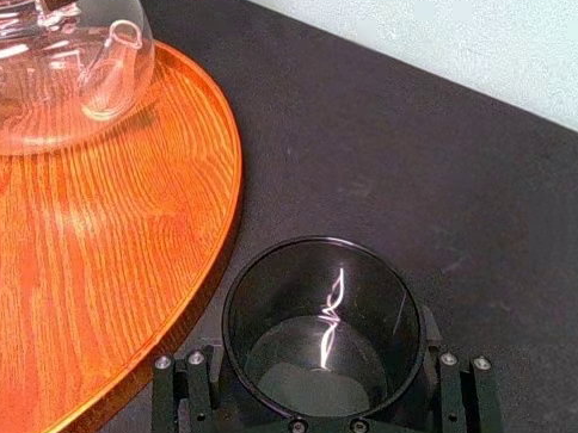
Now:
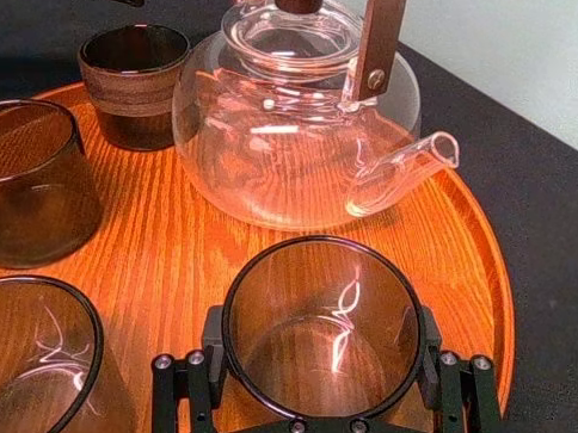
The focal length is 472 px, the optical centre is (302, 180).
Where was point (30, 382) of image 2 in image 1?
out of view
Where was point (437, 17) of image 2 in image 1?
out of view
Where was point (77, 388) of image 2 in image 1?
out of view
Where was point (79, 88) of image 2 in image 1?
out of view
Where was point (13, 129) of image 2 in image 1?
out of view
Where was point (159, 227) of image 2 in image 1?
out of view
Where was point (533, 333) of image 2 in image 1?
[271, 177]
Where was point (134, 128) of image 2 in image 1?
out of view
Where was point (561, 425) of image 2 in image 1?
[289, 233]
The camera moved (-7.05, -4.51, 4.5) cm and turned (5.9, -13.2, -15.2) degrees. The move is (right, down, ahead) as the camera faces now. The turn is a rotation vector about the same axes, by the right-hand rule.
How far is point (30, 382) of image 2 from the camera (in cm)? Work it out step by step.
In image 1: out of view, so can't triangulate
Depth by eye ≈ 19.2 cm
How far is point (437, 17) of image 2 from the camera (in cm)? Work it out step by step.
In image 1: out of view, so can't triangulate
Depth by eye ≈ 42.9 cm
